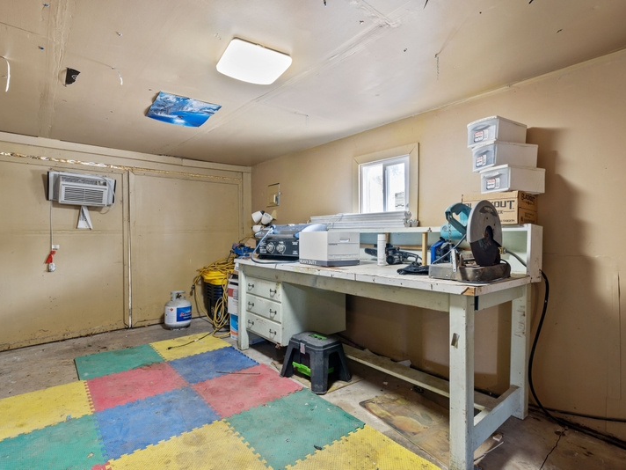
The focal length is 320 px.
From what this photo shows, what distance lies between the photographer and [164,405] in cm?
225

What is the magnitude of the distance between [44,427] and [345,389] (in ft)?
6.41

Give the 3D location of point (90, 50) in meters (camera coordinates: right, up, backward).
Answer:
(-1.22, 1.01, -1.79)

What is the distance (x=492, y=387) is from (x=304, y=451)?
4.71ft

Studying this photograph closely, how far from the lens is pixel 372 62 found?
6.22 ft

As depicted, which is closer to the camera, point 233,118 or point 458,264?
point 458,264

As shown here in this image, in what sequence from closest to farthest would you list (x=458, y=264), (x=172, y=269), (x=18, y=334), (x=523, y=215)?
1. (x=458, y=264)
2. (x=523, y=215)
3. (x=18, y=334)
4. (x=172, y=269)

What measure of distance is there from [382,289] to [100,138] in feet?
11.3

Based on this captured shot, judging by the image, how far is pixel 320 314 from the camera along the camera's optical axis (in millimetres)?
2907

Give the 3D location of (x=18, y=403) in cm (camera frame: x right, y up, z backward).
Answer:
(-208, -119, -232)

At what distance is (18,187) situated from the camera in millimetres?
3468

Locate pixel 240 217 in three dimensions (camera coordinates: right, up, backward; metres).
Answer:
(-1.11, 0.26, -4.98)

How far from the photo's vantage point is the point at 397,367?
91.1 inches

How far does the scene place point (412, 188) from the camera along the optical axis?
2.74 metres

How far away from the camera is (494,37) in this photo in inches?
63.7

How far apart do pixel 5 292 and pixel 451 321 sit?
4.28m

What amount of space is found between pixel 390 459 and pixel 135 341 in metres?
3.11

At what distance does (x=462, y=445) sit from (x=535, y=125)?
6.37 ft

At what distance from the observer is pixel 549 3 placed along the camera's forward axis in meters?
1.37

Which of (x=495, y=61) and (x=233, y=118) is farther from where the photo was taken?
(x=233, y=118)

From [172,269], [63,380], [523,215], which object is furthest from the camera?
[172,269]

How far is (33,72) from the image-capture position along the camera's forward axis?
2.04 meters
